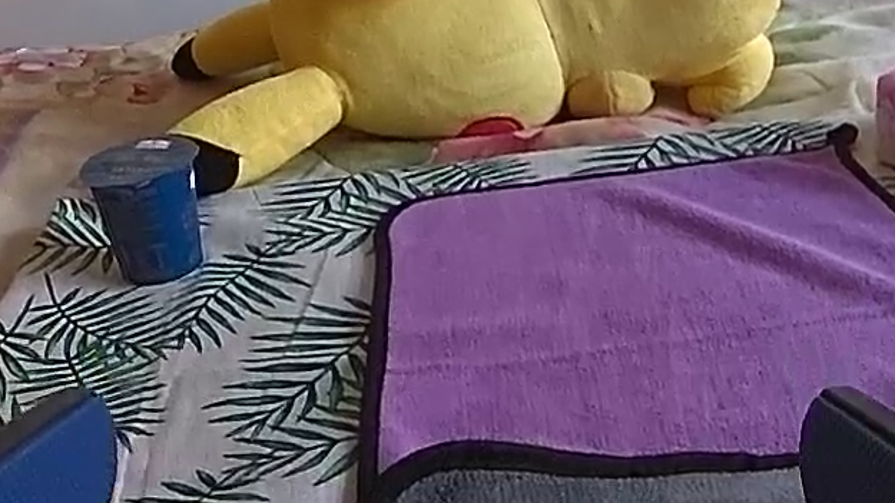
direction to move the purple towel near [594, 363] to reach the blue cup, left or right: left
The vertical direction in the picture that takes the purple towel near [594, 363] to the blue cup is up.
